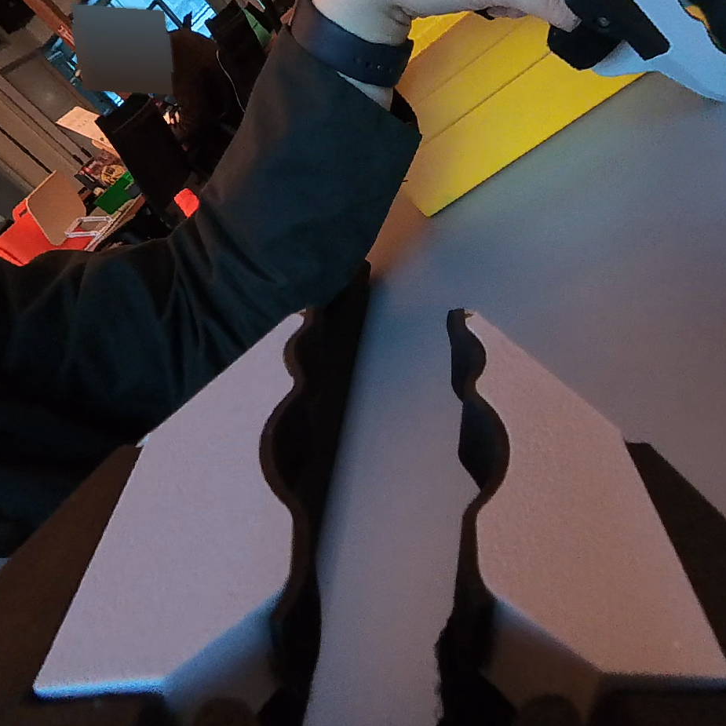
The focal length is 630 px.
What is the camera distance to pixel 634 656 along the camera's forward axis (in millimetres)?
64

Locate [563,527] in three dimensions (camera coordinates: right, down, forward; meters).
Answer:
(0.026, 0.021, 0.079)

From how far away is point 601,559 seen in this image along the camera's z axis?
74mm

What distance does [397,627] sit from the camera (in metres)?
0.240

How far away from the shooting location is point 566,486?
0.085 meters

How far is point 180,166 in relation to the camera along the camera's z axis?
2786 mm

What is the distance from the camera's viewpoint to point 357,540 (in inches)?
11.43

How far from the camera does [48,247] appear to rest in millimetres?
2782

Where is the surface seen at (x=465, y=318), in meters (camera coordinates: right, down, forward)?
(0.021, -0.009, 0.128)

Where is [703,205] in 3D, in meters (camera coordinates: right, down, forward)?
(0.156, -0.072, 0.280)

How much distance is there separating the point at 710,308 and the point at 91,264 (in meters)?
0.363

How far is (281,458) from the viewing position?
97mm

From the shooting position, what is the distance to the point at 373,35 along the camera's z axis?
1.065 ft

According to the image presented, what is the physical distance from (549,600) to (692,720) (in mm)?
17
